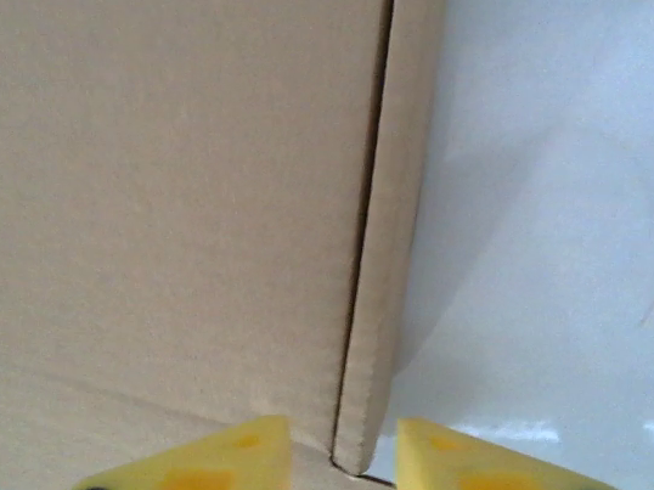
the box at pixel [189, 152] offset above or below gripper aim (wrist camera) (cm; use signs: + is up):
4.1
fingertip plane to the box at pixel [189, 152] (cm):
6.4
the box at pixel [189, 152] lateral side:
left
